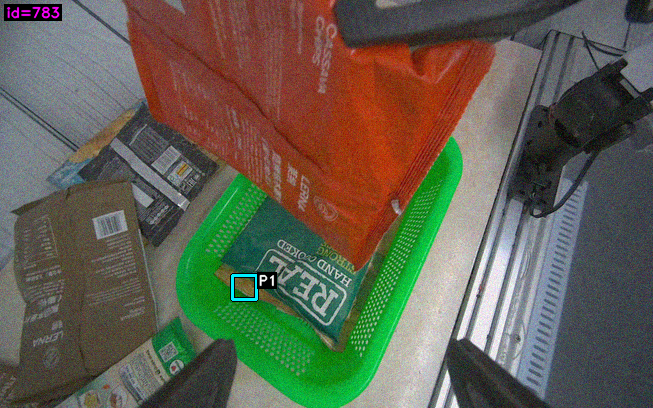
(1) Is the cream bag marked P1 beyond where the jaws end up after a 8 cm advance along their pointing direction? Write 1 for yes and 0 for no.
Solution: 1
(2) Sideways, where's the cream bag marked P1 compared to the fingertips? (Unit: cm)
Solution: 12.3 cm left
